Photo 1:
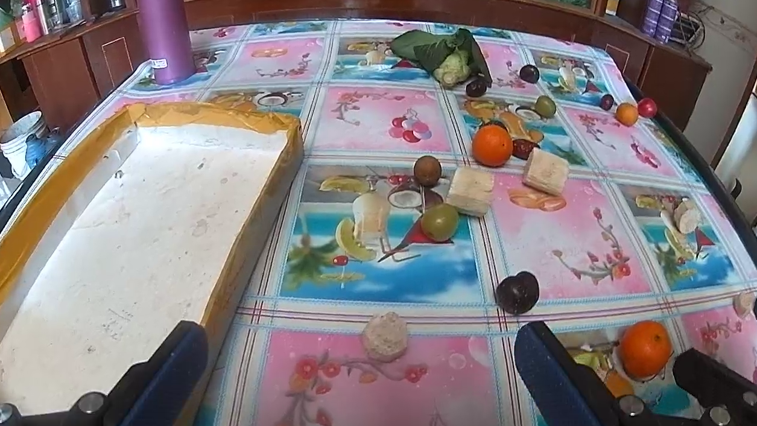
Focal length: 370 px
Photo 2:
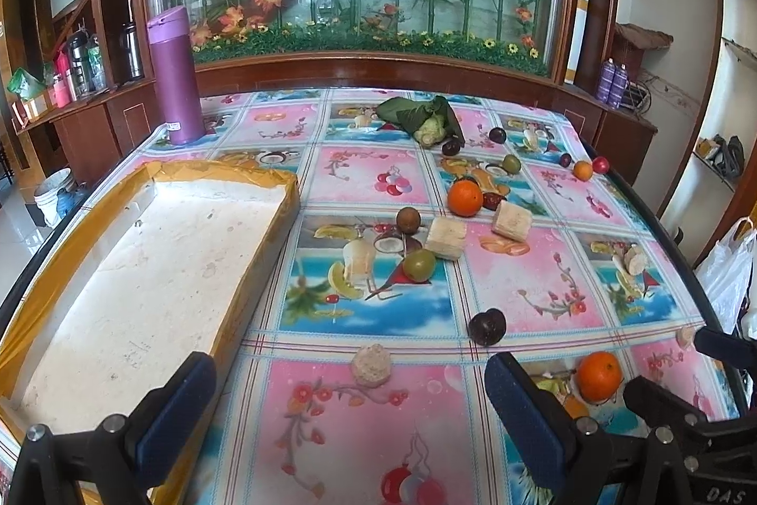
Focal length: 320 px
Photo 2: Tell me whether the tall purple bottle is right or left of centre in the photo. left
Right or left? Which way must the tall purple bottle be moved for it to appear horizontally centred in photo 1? right
